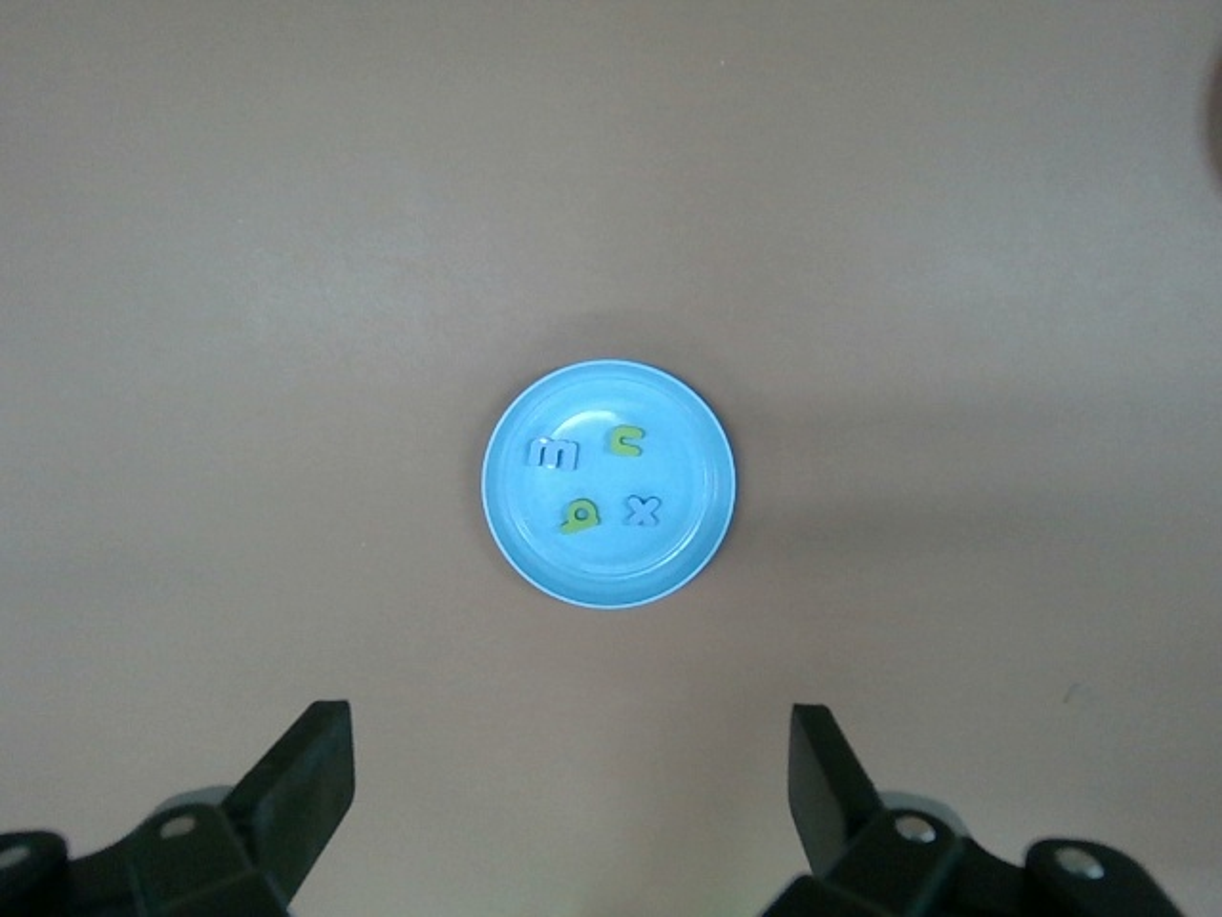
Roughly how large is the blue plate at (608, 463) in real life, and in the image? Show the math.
True span ≈ 19.8 cm
Opposite edges: (484, 485), (734, 485)
Span in the image = 734 - 484 = 250 px
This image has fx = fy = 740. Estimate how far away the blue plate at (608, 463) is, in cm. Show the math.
Depth = focal length · true span / span in the image = 740 · 19.8 / 250 = 58.6 cm
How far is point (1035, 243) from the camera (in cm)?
58.2
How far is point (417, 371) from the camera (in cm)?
59.4
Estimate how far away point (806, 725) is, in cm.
14.7
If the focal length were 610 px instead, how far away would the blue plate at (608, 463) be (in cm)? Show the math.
Depth = focal length · true span / span in the image = 610 · 19.8 / 250 = 48.3 cm
